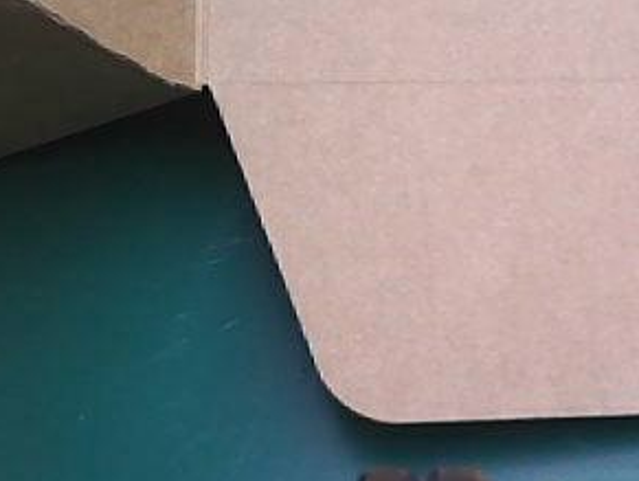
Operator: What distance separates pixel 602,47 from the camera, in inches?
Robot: 12.2
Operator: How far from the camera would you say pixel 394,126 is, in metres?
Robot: 0.307
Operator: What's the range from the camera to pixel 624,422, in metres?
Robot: 0.258
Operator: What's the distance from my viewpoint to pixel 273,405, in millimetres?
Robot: 273
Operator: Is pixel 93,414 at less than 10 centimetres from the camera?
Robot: nope
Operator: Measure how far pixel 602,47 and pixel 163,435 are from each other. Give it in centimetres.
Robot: 16.4
